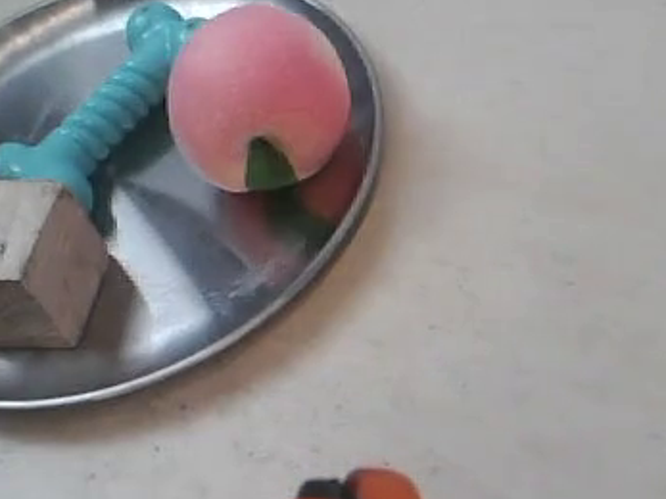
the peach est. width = 8 cm
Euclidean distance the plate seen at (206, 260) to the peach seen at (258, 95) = 7 cm
